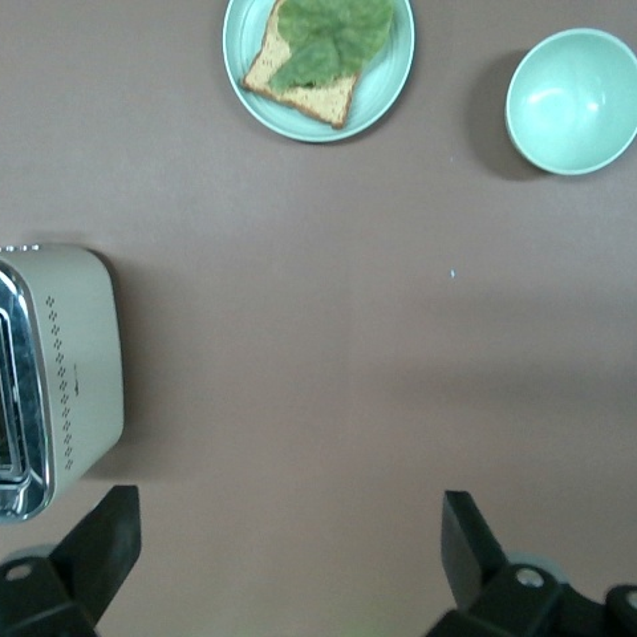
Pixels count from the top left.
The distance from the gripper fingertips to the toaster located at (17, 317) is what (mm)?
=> The gap is 376mm.
